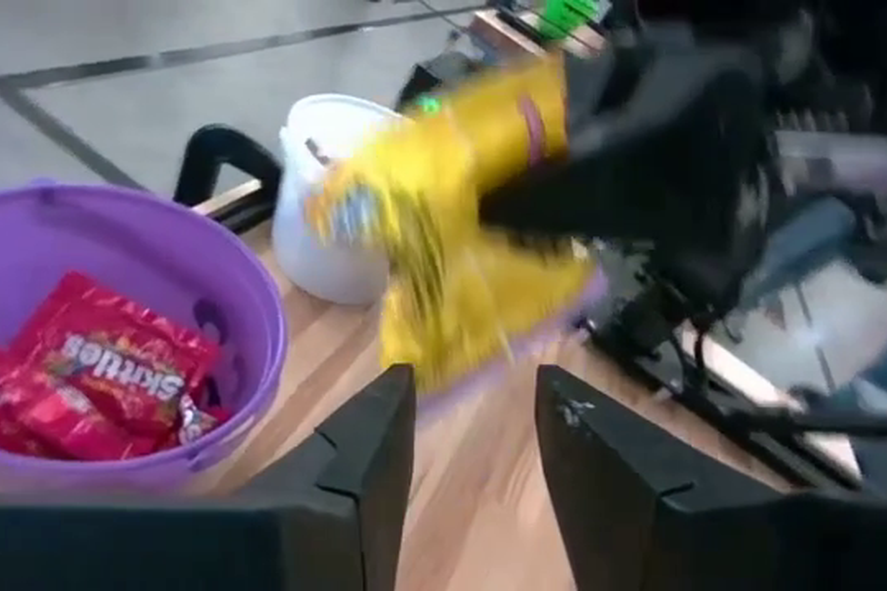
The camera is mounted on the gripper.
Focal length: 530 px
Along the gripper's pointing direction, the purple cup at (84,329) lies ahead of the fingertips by 141 millimetres.
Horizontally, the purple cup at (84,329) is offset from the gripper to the left.
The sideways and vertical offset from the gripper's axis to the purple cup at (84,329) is 181 millimetres to the left and 46 millimetres down.
